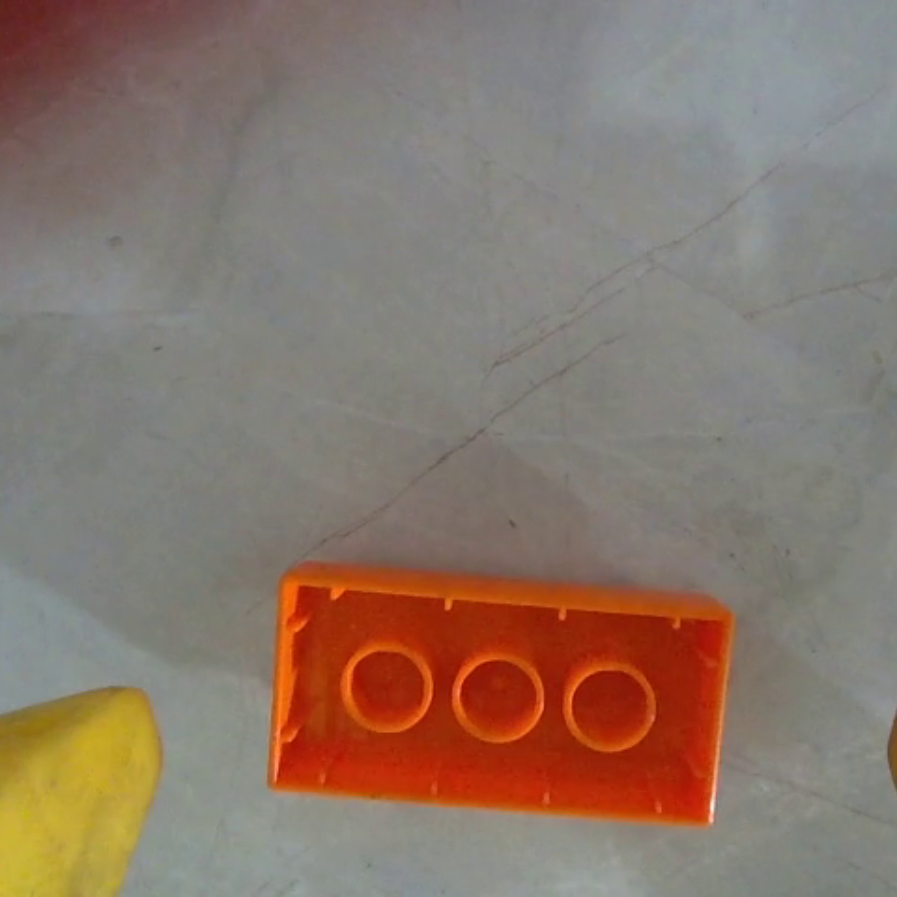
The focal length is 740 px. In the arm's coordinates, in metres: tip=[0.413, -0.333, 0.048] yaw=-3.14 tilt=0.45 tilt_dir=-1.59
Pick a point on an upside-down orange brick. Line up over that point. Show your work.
Upside-down orange brick: pixel (499, 697)
Where the gripper would land: (521, 694)
Offset right in the image ≈ -0.003 m
Offset up in the image ≈ -0.001 m
Image right, in the arm's axes = (cos(yaw), sin(yaw)) = (cos(-3.14), sin(-3.14)) = (-1.000, -0.002)
Image up, in the arm's axes = (-sin(yaw), cos(yaw)) = (0.002, -1.000)
Move = offset right * image right + offset up * image up = -0.003 * (-1.000, -0.002) + (-0.001) * (0.002, -1.000) = (0.003, 0.001) m
Goal = tip + move = (0.413, -0.333) + (0.003, 0.001) = (0.416, -0.332) m
Distance to move = sqrt(0.003^2 + 0.001^2) = 0.003 m
Already lined up (within 0.02 m)? 0.003 < 0.02, so yes
